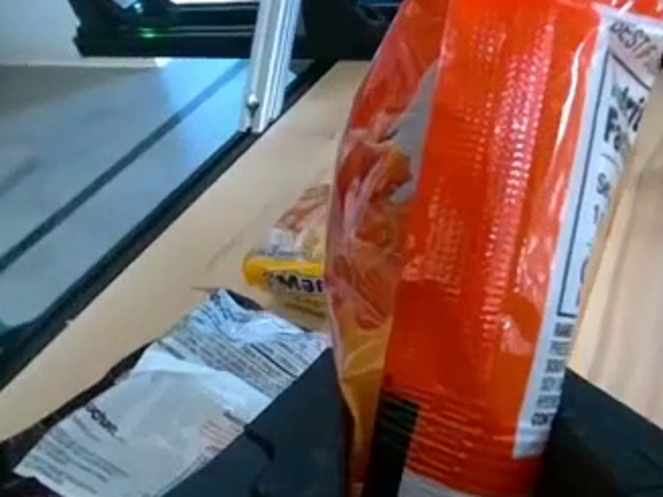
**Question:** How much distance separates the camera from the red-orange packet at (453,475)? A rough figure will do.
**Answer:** 8 centimeters.

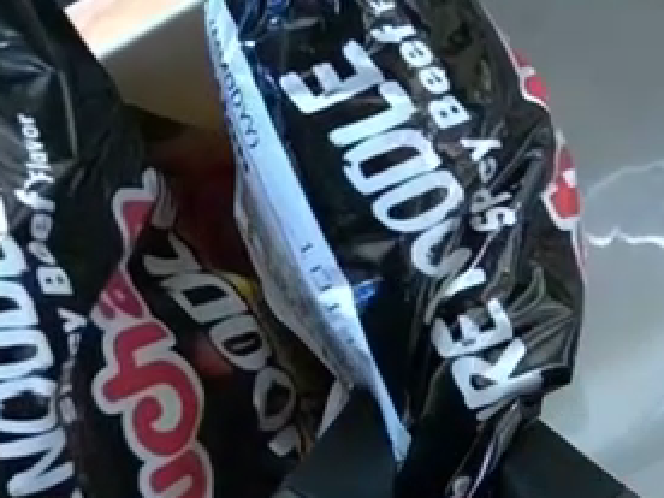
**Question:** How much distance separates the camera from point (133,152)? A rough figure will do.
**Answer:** 11 centimeters.

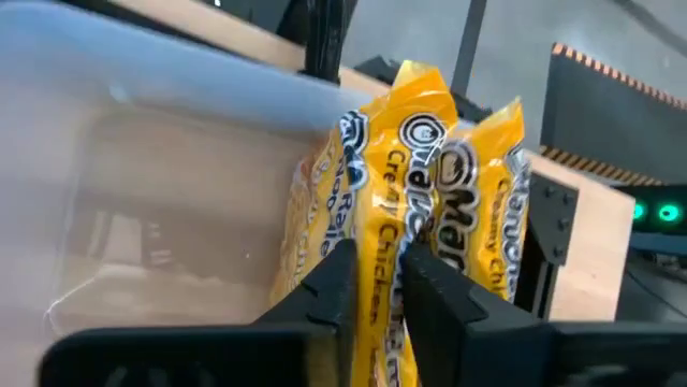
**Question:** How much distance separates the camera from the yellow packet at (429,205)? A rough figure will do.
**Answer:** 10 centimeters.

